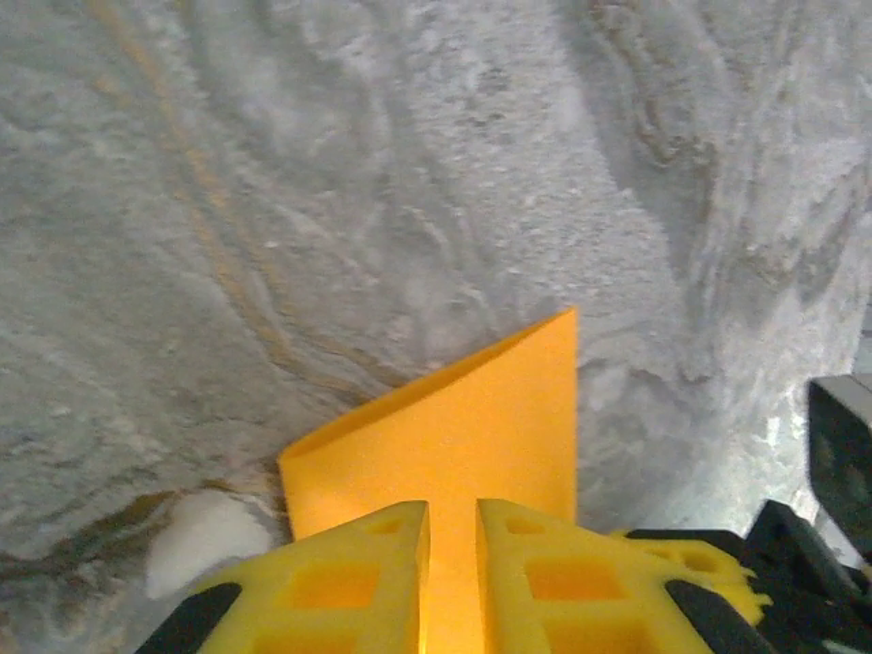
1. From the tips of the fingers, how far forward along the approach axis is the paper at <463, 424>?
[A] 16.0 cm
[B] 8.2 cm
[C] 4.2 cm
C
